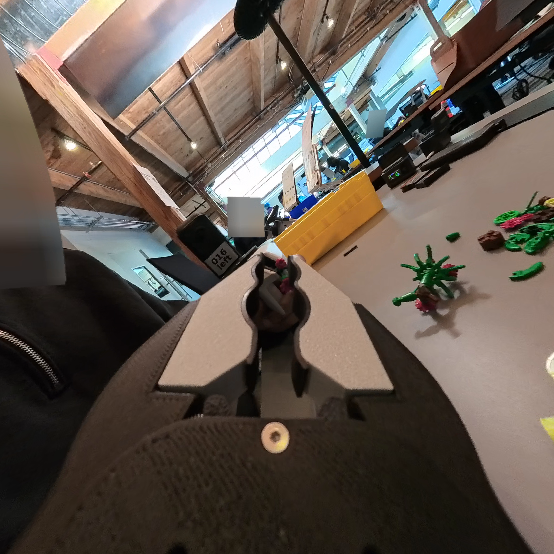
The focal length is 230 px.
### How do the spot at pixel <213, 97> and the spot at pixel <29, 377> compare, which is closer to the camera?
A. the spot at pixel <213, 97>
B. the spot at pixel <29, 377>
B

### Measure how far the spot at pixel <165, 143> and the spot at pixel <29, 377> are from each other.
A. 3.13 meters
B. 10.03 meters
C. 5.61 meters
C

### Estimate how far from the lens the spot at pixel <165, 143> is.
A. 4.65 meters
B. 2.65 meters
A

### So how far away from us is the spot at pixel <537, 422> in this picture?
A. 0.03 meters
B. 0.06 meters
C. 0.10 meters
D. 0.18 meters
C

